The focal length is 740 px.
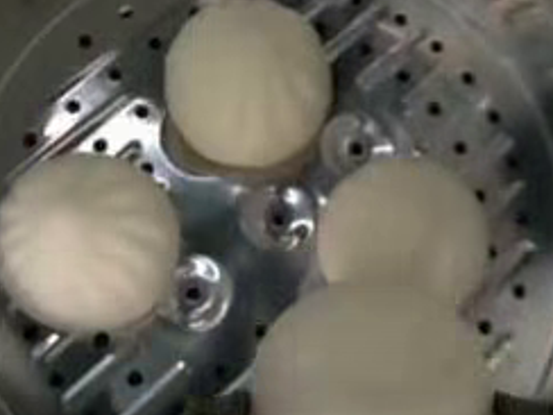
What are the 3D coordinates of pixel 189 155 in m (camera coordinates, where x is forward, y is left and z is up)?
(0.352, 0.040, 0.024)

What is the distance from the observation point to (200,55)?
322mm

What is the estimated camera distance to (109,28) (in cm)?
36.8

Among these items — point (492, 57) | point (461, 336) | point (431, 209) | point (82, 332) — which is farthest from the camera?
point (492, 57)

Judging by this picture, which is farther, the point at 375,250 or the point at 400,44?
the point at 400,44

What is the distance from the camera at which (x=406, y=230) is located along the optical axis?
0.975 ft

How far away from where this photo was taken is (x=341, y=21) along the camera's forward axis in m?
0.37

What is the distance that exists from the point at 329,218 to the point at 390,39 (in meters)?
0.10

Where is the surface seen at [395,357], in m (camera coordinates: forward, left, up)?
(0.228, -0.037, -0.047)

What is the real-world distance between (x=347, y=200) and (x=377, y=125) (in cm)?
5.7

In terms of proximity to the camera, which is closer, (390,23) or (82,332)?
(82,332)

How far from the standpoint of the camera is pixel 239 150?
328 mm

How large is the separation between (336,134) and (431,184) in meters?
0.07

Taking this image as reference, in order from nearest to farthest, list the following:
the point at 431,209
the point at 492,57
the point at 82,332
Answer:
the point at 431,209
the point at 82,332
the point at 492,57

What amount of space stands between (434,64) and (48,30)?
7.33 inches

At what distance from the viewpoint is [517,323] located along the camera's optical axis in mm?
333

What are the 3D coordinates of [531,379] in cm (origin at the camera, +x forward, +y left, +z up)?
(32.6, -11.6, -7.8)

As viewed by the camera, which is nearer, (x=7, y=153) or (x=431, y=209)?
(x=431, y=209)

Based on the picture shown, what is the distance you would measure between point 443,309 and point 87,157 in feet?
0.53

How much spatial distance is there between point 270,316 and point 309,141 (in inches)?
3.17

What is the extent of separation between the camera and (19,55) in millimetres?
358

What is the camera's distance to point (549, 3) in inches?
12.03

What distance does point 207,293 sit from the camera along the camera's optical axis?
13.20 inches
